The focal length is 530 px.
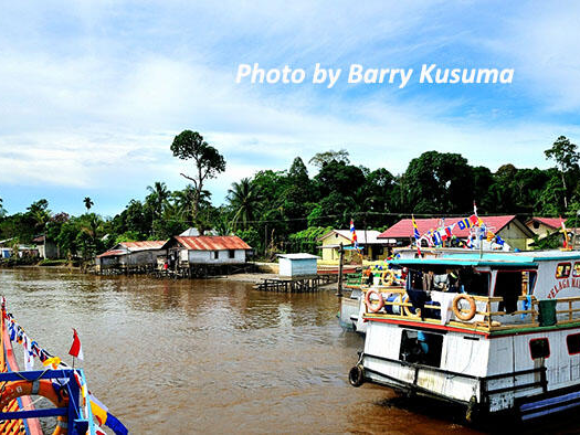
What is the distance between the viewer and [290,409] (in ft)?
48.5

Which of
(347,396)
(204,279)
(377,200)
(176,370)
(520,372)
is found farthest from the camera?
(377,200)

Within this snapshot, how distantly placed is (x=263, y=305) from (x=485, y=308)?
2357 cm

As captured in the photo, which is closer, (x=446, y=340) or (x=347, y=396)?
(x=446, y=340)

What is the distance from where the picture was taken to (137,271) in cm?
6192

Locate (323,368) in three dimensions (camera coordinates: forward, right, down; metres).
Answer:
(19.00, 1.17, 5.39)

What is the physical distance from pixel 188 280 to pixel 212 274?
13.0 feet

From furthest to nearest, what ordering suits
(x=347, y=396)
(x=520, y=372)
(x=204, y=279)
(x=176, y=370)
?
(x=204, y=279) → (x=176, y=370) → (x=347, y=396) → (x=520, y=372)

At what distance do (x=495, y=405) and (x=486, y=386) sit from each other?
462mm

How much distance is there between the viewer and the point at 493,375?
37.7 ft

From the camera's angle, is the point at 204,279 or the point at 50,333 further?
the point at 204,279

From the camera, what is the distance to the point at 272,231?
6852 centimetres

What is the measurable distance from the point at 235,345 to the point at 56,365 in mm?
16010

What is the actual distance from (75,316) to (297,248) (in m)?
37.2

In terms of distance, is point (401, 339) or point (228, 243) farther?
point (228, 243)

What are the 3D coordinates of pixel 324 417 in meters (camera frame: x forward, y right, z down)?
(14.01, 0.89, 5.28)

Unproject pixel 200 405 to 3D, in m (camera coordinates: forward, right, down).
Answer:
(15.13, -2.57, 5.40)

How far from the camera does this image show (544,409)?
40.7ft

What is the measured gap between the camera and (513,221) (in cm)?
4940

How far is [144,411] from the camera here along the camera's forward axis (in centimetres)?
1470

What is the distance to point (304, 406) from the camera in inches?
587

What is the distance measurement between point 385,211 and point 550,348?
186 ft

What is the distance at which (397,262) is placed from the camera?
13.3 m
